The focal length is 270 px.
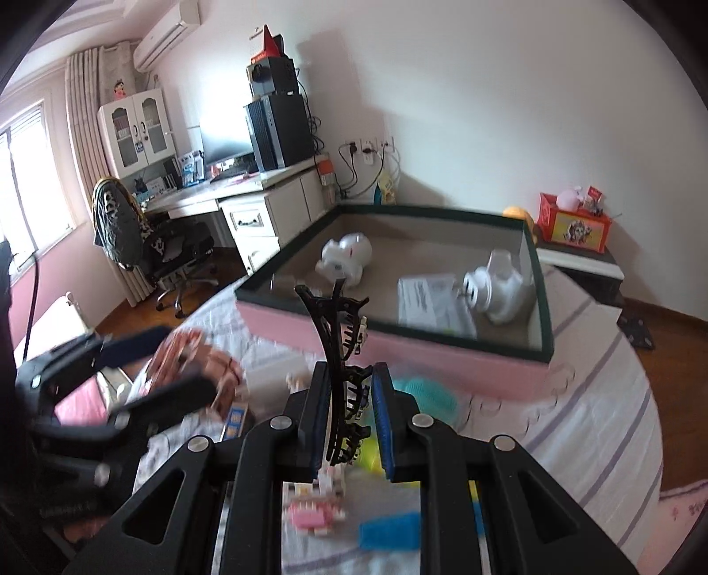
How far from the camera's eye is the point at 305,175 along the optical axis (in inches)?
47.10

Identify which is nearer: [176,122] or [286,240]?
[286,240]

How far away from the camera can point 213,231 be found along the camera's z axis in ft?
6.949

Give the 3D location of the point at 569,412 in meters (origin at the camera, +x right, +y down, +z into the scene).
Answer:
(0.173, 0.086, 0.148)

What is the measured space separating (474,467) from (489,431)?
12.7cm

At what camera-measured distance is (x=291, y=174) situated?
111.3 centimetres

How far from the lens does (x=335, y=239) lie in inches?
15.84

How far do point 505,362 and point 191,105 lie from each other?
2.387 metres

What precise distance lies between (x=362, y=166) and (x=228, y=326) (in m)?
1.249

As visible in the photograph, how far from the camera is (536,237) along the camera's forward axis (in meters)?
0.929

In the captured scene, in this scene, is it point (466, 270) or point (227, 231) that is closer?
point (466, 270)

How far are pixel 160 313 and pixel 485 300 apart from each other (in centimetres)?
212.5

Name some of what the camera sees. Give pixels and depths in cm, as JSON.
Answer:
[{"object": "open box", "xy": [538, 274], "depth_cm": 20.6}]

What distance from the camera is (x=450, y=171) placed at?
1.139 m

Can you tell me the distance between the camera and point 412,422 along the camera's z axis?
7.9cm

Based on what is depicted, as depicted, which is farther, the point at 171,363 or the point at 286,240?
the point at 286,240

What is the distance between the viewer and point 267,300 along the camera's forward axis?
0.785ft

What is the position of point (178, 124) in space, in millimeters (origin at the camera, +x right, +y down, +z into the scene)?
(-1422, -1488, 1568)
